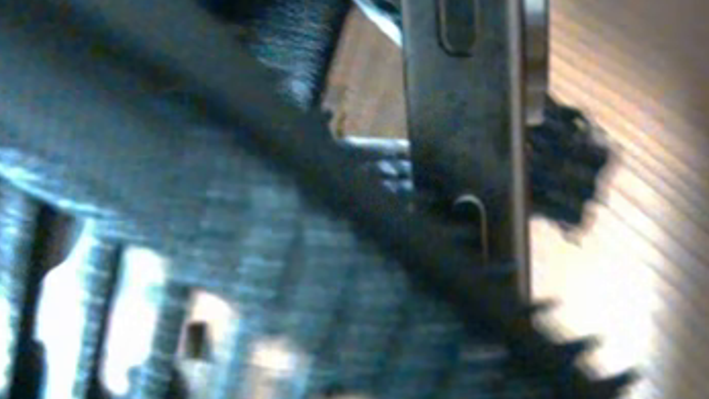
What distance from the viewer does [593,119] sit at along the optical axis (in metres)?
0.159

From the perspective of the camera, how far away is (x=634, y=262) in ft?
0.481

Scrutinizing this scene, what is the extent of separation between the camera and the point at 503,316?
45 millimetres

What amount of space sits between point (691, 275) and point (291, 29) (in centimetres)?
9.7

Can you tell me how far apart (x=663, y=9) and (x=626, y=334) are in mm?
75

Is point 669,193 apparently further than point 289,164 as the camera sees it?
Yes

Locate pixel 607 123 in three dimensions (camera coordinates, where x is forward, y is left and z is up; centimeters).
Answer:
(15.5, -6.2, 1.9)

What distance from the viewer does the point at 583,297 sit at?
0.162 meters

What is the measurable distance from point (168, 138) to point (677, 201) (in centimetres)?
12.4

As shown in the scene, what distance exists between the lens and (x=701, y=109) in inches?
5.07

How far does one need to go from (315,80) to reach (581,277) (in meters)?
0.083

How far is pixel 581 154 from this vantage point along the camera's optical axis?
0.395 ft

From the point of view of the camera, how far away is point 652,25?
0.141 m

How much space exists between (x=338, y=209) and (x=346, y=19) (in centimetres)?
9.6

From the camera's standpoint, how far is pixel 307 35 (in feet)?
0.435

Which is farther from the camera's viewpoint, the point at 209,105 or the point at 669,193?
the point at 669,193

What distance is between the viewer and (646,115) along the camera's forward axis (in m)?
0.143

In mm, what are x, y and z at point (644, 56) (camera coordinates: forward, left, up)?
(143, -66, 33)

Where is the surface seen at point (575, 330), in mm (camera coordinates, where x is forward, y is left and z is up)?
(166, -57, -34)

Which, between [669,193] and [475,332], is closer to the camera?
[475,332]
